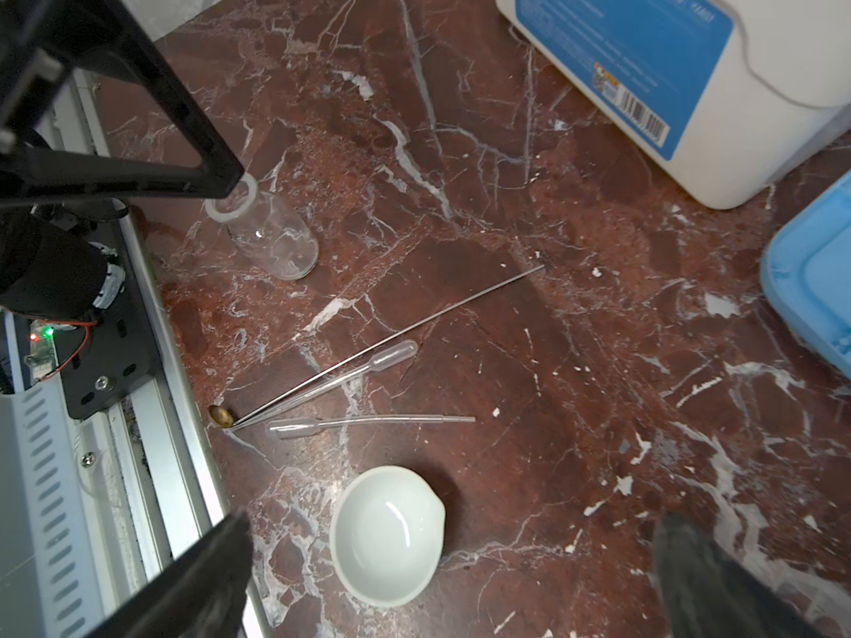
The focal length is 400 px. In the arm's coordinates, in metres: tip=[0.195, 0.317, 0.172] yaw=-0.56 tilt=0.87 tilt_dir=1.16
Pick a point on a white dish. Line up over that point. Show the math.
White dish: pixel (386, 533)
Spot straight below the gripper: (489, 496)
Error right in the picture ≈ -0.060 m
Error up in the picture ≈ -0.019 m
Picture right, in the arm's axes = (cos(yaw), sin(yaw)) = (cos(-0.56), sin(-0.56)) = (0.847, -0.531)
Picture up, in the arm's axes = (-sin(yaw), cos(yaw)) = (0.531, 0.847)
Move = error right · picture right + error up · picture up = -0.060 · (0.847, -0.531) + (-0.019) · (0.531, 0.847) = (-0.061, 0.016) m
New position = tip + move = (0.195, 0.317) + (-0.061, 0.016) = (0.134, 0.333) m
Length of the move = √((-0.061)² + 0.016²) = 0.063 m
Lined up before moving (within 0.02 m)? 0.063 ≥ 0.02, so no
